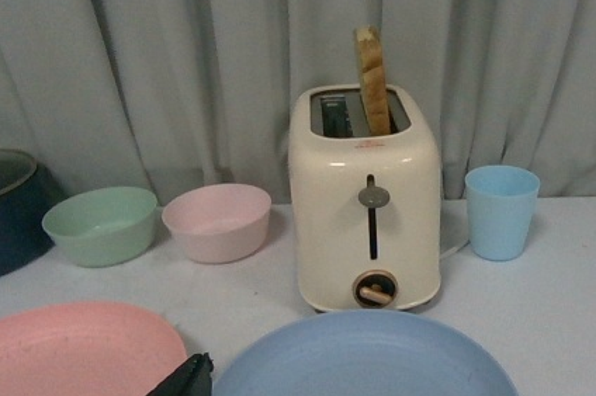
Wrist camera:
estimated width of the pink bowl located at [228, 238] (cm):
11.0
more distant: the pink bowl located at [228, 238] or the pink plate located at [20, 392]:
pink bowl
